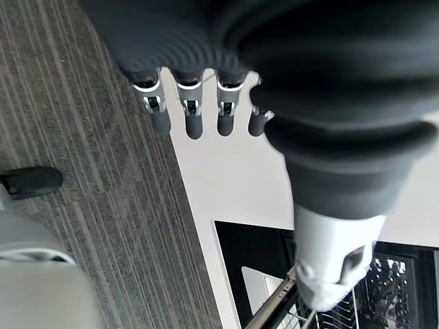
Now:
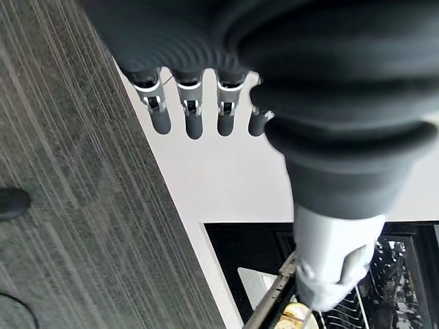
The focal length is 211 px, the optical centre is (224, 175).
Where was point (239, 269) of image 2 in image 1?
[242, 267]
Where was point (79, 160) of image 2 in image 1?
[108, 147]
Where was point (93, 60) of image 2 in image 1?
hidden
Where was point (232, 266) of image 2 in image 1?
[235, 265]
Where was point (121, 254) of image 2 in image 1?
[136, 239]
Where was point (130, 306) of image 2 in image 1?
[138, 288]
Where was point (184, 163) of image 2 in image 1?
[203, 162]
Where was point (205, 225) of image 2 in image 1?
[215, 222]
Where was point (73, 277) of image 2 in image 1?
[91, 255]
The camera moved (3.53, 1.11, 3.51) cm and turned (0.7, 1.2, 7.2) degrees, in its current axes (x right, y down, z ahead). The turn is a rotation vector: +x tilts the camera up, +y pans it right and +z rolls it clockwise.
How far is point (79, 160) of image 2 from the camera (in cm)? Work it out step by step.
Same point in image 1: (108, 147)
Lens distortion: small
Without the rotation = (108, 147) rotated by (-0.7, -1.2, -7.2) degrees = (100, 164)
Parallax in x = 100 − 79 = 21 px
Pixels from centre = 100 − 224 = -124 px
Depth = (focal length × move right − pixels from centre × move ahead) / parallax = (211 × 3.53 − (-124) × 3.51) / 21 = (744.83 − (-435.24)) / 21 = 1180.07 / 21 = 56.2 cm
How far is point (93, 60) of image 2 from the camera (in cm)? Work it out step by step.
Same point in image 1: hidden, so can't triangulate
Estimated depth ≈ 62.3 cm
